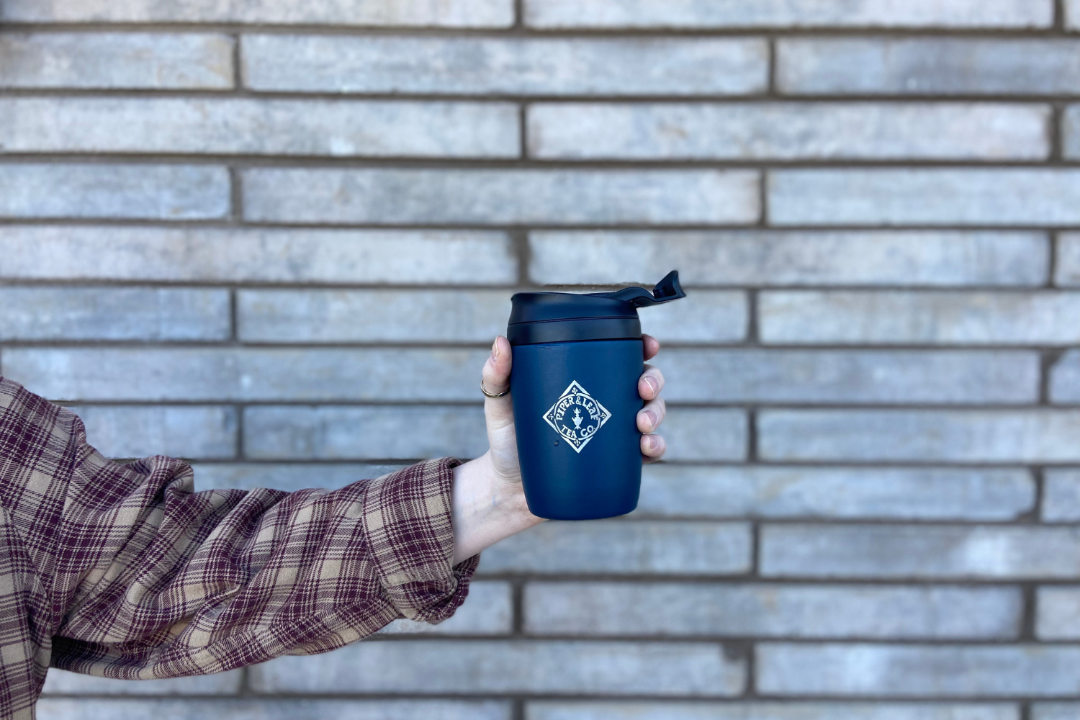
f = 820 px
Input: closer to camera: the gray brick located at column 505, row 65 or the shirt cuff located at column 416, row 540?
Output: The shirt cuff, I think.
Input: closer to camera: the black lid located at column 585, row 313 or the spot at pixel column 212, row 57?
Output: The black lid located at column 585, row 313, I think.
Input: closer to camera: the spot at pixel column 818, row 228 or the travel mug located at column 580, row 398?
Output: The travel mug located at column 580, row 398, I think.
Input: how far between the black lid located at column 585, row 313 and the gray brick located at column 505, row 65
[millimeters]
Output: Roughly 408 mm.
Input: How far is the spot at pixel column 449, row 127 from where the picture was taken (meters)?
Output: Depth: 0.82 m.
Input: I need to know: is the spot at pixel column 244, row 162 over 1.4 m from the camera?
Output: No
